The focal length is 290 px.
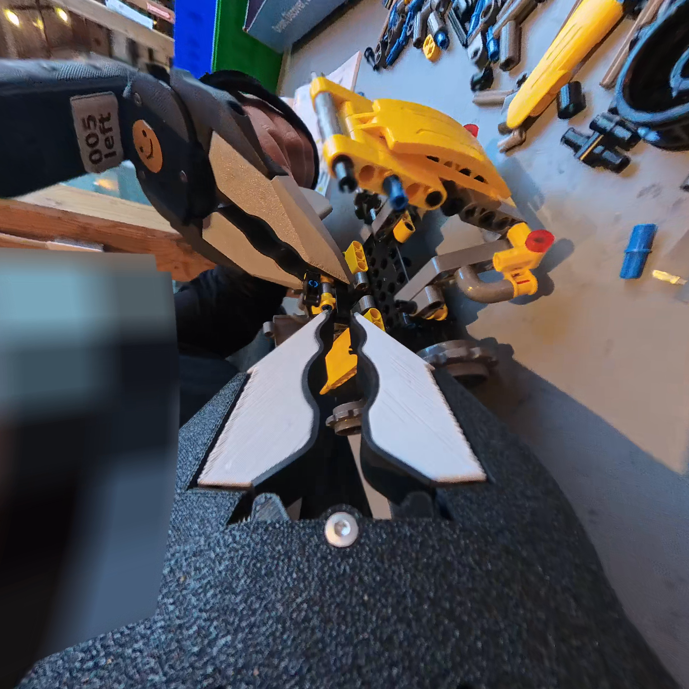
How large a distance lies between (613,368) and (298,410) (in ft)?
0.334

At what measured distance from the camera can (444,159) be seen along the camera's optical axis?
0.091 meters

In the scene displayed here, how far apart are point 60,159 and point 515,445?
229 millimetres

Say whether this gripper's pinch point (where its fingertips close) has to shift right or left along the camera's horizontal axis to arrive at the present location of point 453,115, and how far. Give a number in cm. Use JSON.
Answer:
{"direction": "right", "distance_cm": 6.0}

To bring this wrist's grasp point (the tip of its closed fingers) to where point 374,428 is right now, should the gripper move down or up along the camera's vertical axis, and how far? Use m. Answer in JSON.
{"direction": "down", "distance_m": 0.036}

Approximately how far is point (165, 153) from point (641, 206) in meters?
0.218

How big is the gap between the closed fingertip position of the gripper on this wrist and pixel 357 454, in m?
0.120

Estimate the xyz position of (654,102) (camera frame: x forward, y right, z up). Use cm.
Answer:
(8.0, 8.6, 6.7)

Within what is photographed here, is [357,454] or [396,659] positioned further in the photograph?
[357,454]

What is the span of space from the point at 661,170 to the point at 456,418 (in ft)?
0.321

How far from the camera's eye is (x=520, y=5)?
122 millimetres

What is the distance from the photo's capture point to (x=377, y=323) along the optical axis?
5.74 inches

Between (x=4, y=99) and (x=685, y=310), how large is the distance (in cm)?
24.7

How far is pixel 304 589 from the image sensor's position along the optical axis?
0.044 meters

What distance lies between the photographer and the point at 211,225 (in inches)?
7.06

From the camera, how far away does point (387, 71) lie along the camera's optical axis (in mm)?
220

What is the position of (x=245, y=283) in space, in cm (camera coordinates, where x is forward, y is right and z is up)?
(39.6, -13.6, 8.4)

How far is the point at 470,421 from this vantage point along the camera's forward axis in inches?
3.09

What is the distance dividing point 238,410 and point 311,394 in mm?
24

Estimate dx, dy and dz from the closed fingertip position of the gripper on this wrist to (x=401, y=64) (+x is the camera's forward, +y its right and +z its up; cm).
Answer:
(5.1, 4.0, 18.3)

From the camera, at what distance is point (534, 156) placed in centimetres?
12.0

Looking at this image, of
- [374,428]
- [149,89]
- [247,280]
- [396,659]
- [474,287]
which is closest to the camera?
[396,659]

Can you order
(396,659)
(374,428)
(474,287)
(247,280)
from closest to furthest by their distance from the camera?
(396,659) → (374,428) → (474,287) → (247,280)

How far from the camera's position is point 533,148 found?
0.120 m

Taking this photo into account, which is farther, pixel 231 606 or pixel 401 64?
pixel 401 64

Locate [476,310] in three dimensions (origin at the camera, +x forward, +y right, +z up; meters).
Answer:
(0.139, 0.063, 0.016)

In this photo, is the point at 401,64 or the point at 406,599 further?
the point at 401,64
